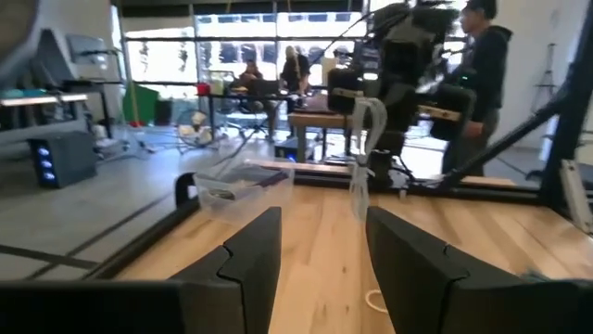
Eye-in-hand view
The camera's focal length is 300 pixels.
Roughly how far is pixel (271, 109) from pixel (388, 300) in the actual scene (feet)?

12.2

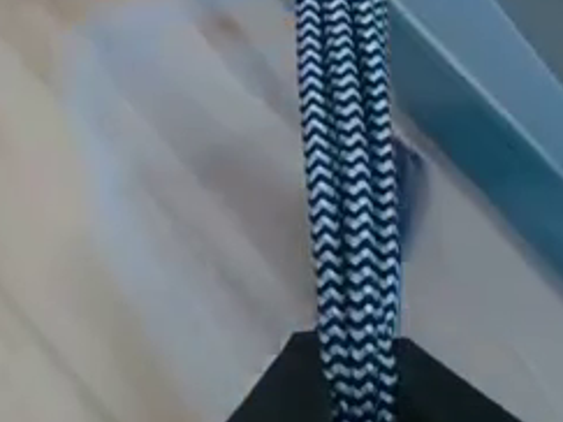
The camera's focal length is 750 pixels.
Roughly how far is pixel (480, 402) from pixel (158, 188) in the actual scene (feet)?

0.7

